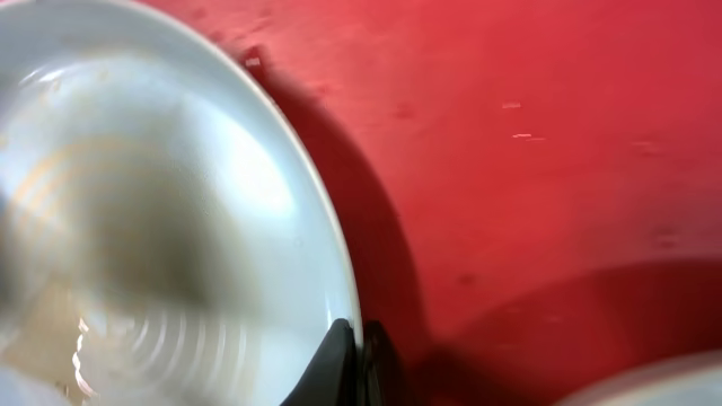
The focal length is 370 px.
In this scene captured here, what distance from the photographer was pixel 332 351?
73 mm

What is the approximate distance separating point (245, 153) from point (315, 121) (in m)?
0.022

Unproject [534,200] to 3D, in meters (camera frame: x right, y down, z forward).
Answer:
(0.043, 0.000, 0.089)

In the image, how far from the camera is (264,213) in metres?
0.104

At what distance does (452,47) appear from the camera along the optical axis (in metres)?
0.092

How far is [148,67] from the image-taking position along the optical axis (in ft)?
0.360

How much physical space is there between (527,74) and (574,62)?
0.011 m

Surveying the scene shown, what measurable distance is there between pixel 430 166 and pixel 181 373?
100mm

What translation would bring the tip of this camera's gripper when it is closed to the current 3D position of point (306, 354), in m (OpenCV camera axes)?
(-0.014, 0.009, 0.009)

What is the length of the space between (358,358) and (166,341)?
6.9 centimetres

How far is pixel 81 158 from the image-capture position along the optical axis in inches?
4.68

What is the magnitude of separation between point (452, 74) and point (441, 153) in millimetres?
20

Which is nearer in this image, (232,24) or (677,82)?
(677,82)

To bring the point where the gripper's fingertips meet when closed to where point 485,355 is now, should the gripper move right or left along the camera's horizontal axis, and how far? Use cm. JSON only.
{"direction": "right", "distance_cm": 3.3}

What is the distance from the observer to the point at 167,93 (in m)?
0.109

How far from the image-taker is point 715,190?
0.262 ft

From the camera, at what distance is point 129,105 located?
0.112m

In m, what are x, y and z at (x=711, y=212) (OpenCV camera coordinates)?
(0.078, 0.002, 0.080)

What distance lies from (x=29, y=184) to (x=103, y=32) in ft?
0.196

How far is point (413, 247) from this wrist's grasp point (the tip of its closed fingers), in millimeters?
27

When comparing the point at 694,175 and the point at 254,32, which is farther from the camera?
the point at 254,32

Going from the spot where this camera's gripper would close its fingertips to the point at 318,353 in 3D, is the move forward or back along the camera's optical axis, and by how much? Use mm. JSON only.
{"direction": "back", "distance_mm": 22}

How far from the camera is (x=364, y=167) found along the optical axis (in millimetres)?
99

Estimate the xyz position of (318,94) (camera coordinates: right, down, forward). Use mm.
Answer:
(-11, -30, 102)
